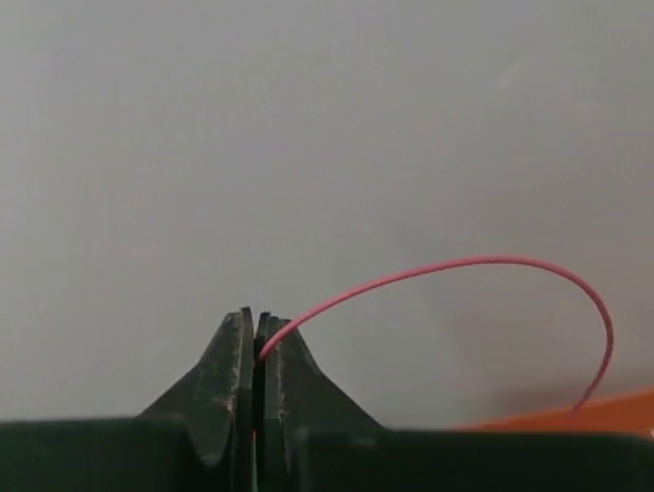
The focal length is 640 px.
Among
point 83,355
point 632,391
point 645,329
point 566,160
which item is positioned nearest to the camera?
point 566,160

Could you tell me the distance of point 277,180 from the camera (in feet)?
0.769

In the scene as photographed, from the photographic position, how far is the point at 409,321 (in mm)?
274

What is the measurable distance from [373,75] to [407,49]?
13mm

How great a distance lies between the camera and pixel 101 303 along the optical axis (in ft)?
1.033

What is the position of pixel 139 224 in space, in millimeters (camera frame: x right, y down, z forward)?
(-80, -9, 267)

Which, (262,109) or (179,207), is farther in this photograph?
(179,207)

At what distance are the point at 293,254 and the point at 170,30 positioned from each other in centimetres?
10.1

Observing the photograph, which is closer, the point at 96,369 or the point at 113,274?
the point at 113,274

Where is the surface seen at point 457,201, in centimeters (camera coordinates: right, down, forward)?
(4.5, -1.5, 22.5)

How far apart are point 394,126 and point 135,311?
172 mm

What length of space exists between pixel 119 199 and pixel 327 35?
0.118 meters

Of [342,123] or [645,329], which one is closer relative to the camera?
[342,123]

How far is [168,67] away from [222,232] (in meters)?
0.074

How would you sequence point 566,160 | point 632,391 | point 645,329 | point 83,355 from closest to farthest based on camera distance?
point 566,160
point 645,329
point 632,391
point 83,355

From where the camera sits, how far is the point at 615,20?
173 mm

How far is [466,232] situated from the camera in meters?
0.234

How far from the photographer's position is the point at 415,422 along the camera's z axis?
32.9 centimetres

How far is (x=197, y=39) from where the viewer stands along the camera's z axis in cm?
20.1

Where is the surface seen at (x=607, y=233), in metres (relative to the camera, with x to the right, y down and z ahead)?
(0.094, -0.004, 0.222)

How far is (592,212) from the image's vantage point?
8.53 inches

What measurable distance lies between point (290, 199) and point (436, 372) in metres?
0.113

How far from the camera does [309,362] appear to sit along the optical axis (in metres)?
0.112
